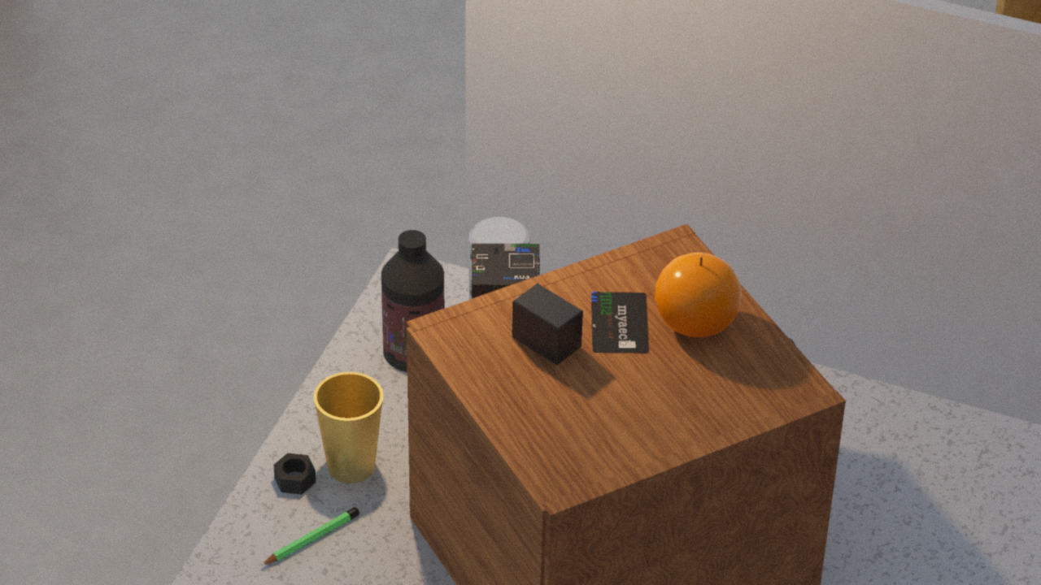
Checking: how far is the card at (619, 322) from my camera right now? Use a full sentence. Answer: The card at (619, 322) lies at roughly 2.54 m from the camera.
Do you think the block at (547, 323) or the spot at (485, 150) is closer to the camera? Use a full sentence. Answer: Weighing the block at (547, 323) against the spot at (485, 150) for camera distance, the nearer is the block at (547, 323).
What's the depth of the nut at (294, 481) in this frame? Use a full sentence. Answer: Relative to the camera, the nut at (294, 481) sits at a depth of 2.72 m.
How far do you reckon the spot at (488, 339) is from the block at (547, 323)? Use a full sentence. Answer: The straight-line distance between the spot at (488, 339) and the block at (547, 323) is 0.08 m.
